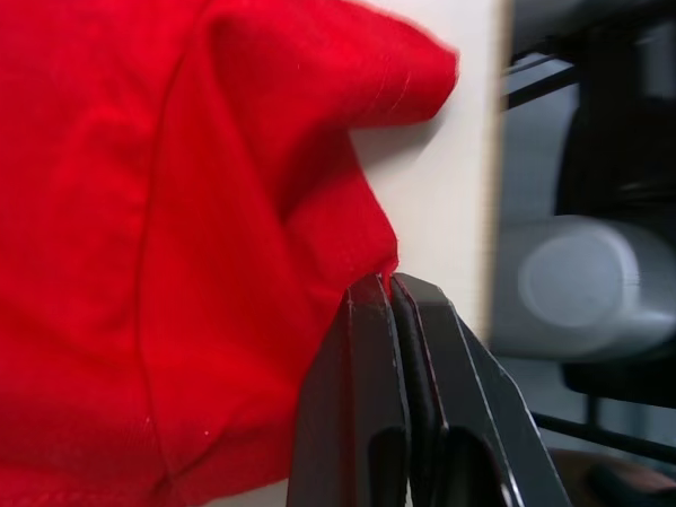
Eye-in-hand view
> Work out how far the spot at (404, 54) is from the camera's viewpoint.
Maybe 10.2cm.
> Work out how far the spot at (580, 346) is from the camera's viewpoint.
Maybe 25.6cm.
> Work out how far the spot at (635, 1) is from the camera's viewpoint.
Maybe 28.4cm.
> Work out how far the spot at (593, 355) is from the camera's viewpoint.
Maybe 25.7cm.
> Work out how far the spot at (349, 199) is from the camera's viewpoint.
Maybe 10.3cm.
